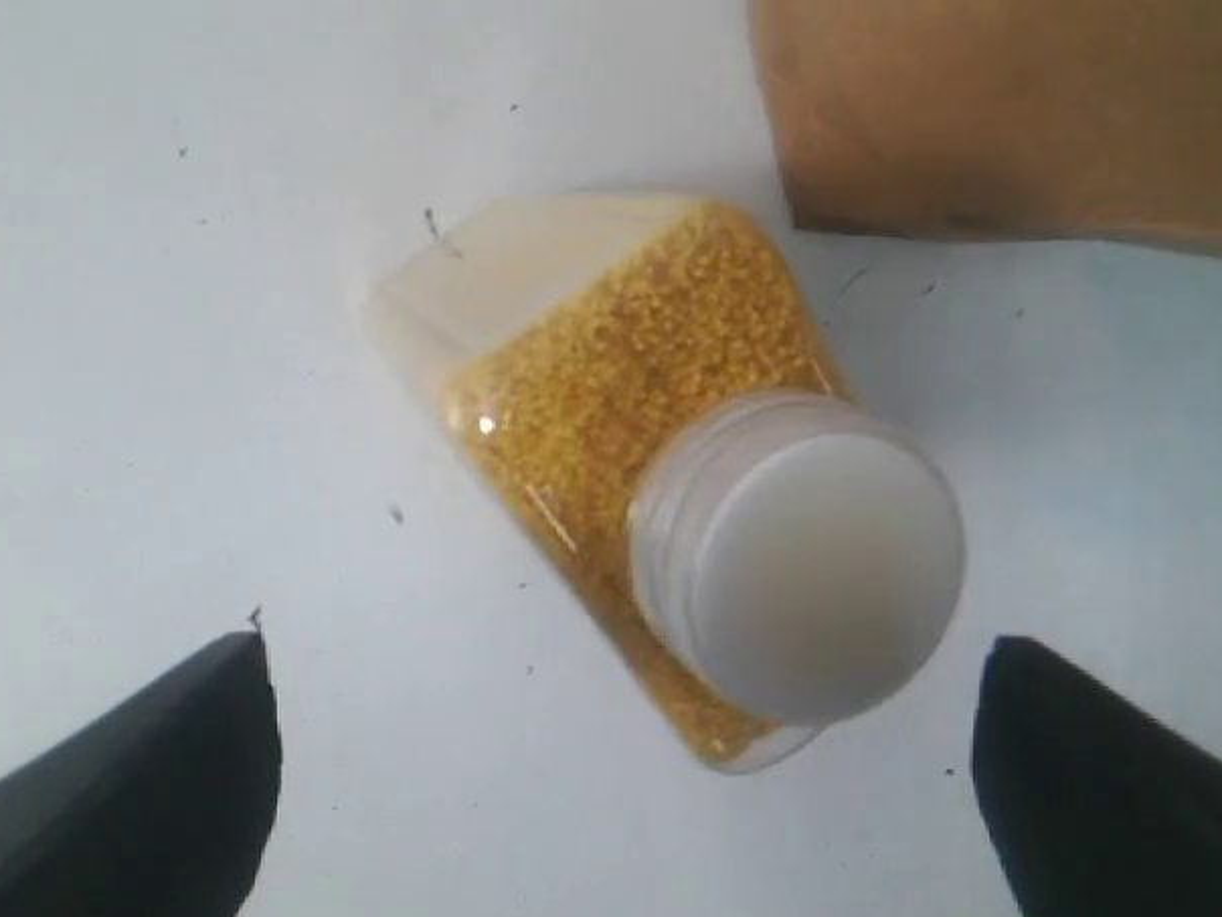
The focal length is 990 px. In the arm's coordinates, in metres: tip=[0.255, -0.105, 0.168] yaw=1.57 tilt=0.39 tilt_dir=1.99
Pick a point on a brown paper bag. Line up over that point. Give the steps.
Brown paper bag: pixel (976, 120)
Spot straight below the gripper: (417, 450)
Offset right in the picture ≈ 0.083 m
Offset up in the picture ≈ 0.075 m
Picture right, in the arm's axes = (cos(yaw), sin(yaw)) = (cos(1.57), sin(1.57)) = (0.001, 1.000)
Picture up, in the arm's axes = (-sin(yaw), cos(yaw)) = (-1.000, 0.001)
Move = offset right × picture right + offset up × picture up = 0.083 × (0.001, 1.000) + 0.075 × (-1.000, 0.001) = (-0.075, 0.083) m
New position = tip + move = (0.255, -0.105) + (-0.075, 0.083) = (0.180, -0.022) m
Length of the move = √((-0.075)² + 0.083²) = 0.112 m
Lined up to begin with (within 0.02 m)? 0.112 ≥ 0.02, so no
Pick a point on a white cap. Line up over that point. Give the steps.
White cap: pixel (800, 537)
Spot straight below the gripper: (417, 450)
Offset right in the picture ≈ 0.021 m
Offset up in the picture ≈ 0.019 m, ignoring height (the point only appears below the landing spot because of the viewpoint)
Picture right, in the arm's axes = (cos(yaw), sin(yaw)) = (cos(1.57), sin(1.57)) = (0.001, 1.000)
Picture up, in the arm's axes = (-sin(yaw), cos(yaw)) = (-1.000, 0.001)
Move = offset right × picture right + offset up × picture up = 0.021 × (0.001, 1.000) + 0.019 × (-1.000, 0.001) = (-0.019, 0.021) m
New position = tip + move = (0.255, -0.105) + (-0.019, 0.021) = (0.236, -0.084) m
Length of the move = √((-0.019)² + 0.021²) = 0.028 m
Lined up to begin with (within 0.02 m)? 0.028 ≥ 0.02, so no
